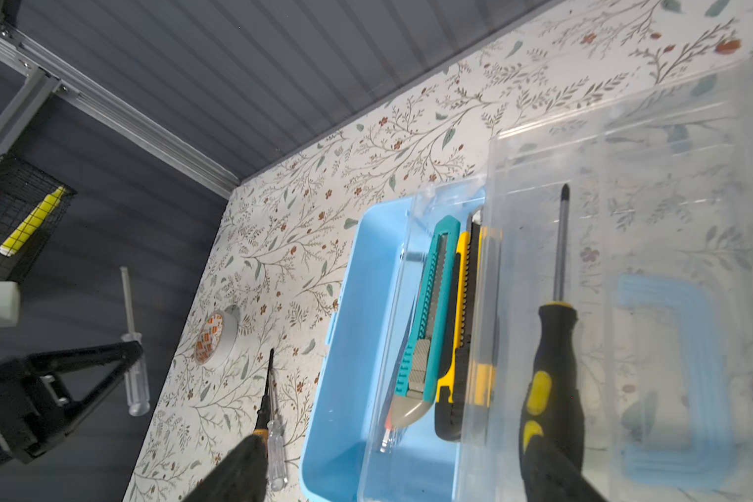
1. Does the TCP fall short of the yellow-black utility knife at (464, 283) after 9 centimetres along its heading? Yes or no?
Yes
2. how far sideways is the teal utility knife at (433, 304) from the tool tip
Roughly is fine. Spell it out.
Right three centimetres
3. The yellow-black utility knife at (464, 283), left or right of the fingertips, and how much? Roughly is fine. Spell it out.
Right five centimetres
